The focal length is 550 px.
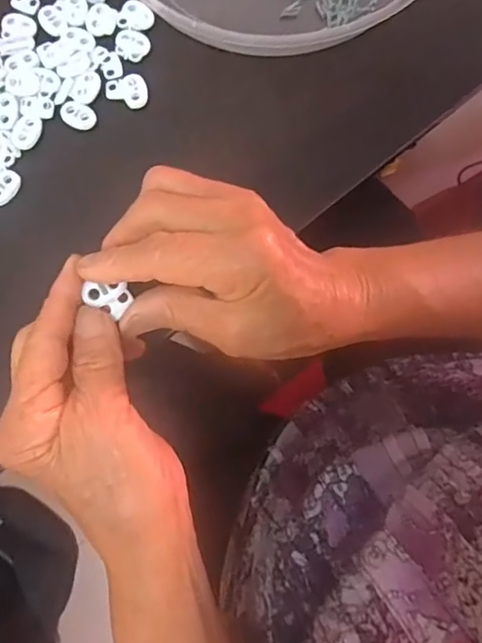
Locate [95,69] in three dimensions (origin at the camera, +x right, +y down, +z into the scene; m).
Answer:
(-0.092, -0.159, 0.326)

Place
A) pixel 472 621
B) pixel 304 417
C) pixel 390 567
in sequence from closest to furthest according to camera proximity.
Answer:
1. pixel 472 621
2. pixel 390 567
3. pixel 304 417

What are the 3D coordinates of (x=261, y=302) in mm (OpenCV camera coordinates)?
(8, -9, 231)

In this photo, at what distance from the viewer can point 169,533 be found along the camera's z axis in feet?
0.801

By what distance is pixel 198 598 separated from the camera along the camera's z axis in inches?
10.67

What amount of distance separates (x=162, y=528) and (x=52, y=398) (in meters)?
0.071

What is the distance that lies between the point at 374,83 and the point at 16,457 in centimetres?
36.4

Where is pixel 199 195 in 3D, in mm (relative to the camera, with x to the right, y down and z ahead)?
(-19, -58, 247)

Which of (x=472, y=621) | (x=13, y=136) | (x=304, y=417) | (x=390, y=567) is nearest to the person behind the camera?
(x=472, y=621)

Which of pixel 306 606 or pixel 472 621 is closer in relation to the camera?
pixel 472 621

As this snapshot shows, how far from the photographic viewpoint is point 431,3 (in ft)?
3.095

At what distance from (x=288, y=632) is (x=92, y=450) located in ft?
0.571

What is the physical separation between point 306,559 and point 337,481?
0.152 ft

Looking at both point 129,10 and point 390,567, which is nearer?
point 390,567

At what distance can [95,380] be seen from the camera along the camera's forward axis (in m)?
0.239

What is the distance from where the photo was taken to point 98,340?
251 millimetres

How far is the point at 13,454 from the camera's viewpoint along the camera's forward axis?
224mm

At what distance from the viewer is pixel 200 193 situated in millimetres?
247

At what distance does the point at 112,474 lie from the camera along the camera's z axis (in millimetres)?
227

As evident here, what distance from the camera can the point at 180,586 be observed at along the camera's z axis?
255 millimetres

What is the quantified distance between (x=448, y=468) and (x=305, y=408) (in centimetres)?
15.4

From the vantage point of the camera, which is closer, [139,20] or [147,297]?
[147,297]

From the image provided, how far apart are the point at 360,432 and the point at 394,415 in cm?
2.4
